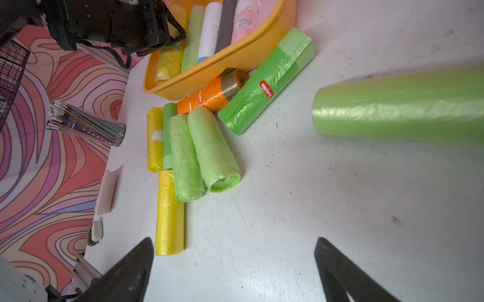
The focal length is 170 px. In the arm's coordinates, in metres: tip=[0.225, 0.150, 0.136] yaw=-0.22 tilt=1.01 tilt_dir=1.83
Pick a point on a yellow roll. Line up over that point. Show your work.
Yellow roll: at (170, 220)
Where the gripper would land: (302, 236)
Gap right in the picture ≈ -0.205 m
Gap up in the picture ≈ 0.017 m
Picture right, in the arm's axes = (cos(yaw), sin(yaw)) = (cos(-0.22), sin(-0.22)) = (0.976, -0.218)
Picture up, in the arm's axes = (-sin(yaw), cos(yaw)) = (0.218, 0.976)
Move = gap right × picture right + gap up × picture up = -0.205 × (0.976, -0.218) + 0.017 × (0.218, 0.976) = (-0.196, 0.061) m
Goal = tip + move = (0.225, 0.150) + (-0.196, 0.061) = (0.029, 0.211) m
Length of the move = √((-0.196)² + 0.061²) = 0.205 m
Lined up before moving (within 0.02 m)? 0.205 ≥ 0.02, so no
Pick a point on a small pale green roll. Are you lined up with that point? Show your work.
Small pale green roll: at (189, 181)
Where the gripper would land: (302, 236)
Gap right in the picture ≈ -0.153 m
Gap up in the picture ≈ 0.069 m
Picture right, in the arm's axes = (cos(yaw), sin(yaw)) = (cos(-0.22), sin(-0.22)) = (0.976, -0.218)
Picture up, in the arm's axes = (-sin(yaw), cos(yaw)) = (0.218, 0.976)
Move = gap right × picture right + gap up × picture up = -0.153 × (0.976, -0.218) + 0.069 × (0.218, 0.976) = (-0.134, 0.101) m
Goal = tip + move = (0.225, 0.150) + (-0.134, 0.101) = (0.091, 0.251) m
Length of the move = √((-0.134)² + 0.101²) = 0.168 m
Lined up (within 0.02 m)? 0.168 ≥ 0.02, so no
